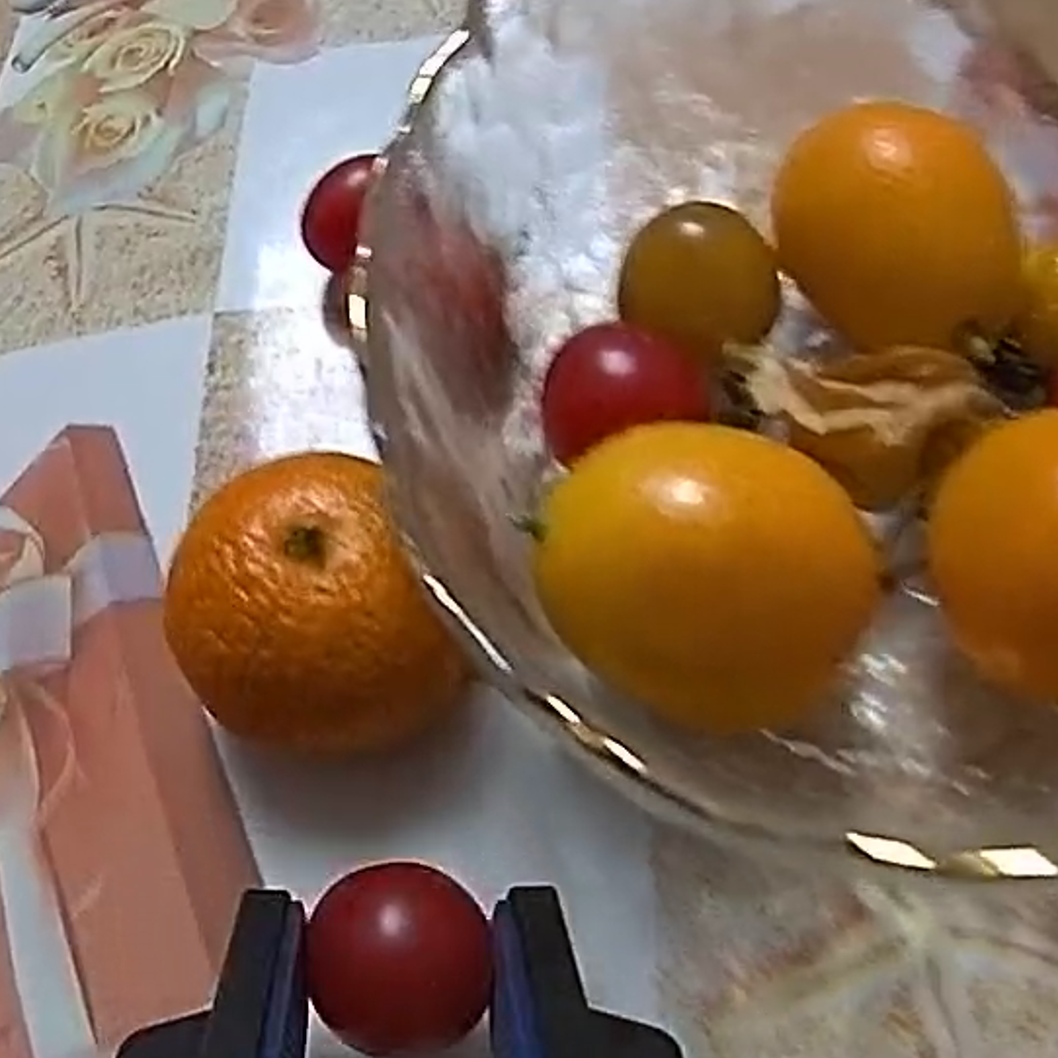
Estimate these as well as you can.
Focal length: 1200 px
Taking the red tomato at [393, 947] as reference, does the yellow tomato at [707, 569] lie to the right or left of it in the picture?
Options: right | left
right
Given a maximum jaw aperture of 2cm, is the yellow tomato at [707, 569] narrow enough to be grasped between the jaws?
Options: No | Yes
No
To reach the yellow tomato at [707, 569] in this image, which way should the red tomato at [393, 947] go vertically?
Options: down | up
up
